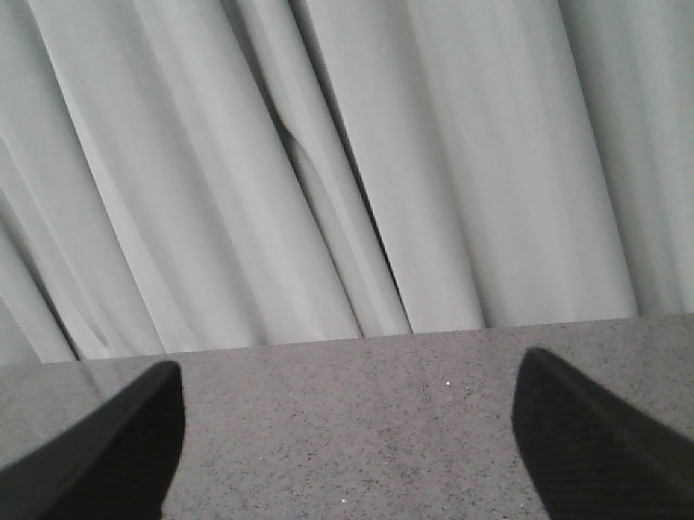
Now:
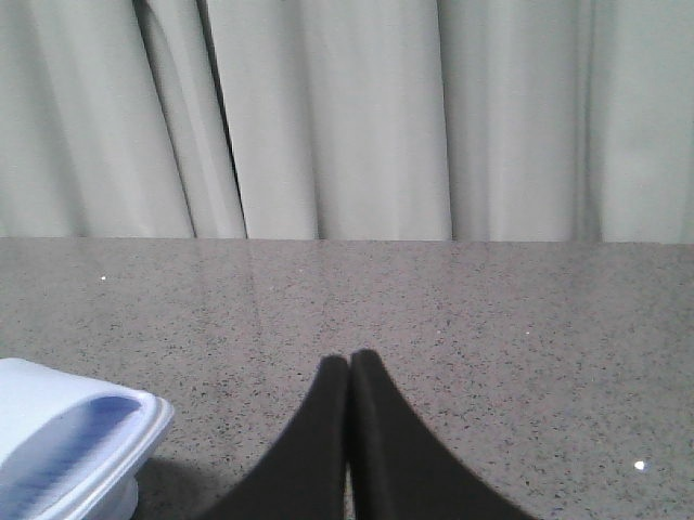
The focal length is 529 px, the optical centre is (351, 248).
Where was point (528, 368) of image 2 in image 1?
out of view
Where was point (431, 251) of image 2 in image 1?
[617, 335]
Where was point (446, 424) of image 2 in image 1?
out of view
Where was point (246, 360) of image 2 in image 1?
[445, 498]
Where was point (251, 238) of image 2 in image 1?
[416, 333]
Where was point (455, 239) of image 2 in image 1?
[644, 315]
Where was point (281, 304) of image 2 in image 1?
[465, 420]
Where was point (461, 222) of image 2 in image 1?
[647, 294]
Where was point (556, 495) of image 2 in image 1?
out of view
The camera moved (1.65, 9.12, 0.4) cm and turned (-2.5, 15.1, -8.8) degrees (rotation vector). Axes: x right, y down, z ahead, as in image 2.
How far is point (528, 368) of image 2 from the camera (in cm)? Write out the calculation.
Match in image 1: out of view, so can't triangulate
Estimated depth: about 40.1 cm
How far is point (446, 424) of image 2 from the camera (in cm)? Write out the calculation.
Match in image 1: out of view, so can't triangulate
Estimated depth: about 35.4 cm
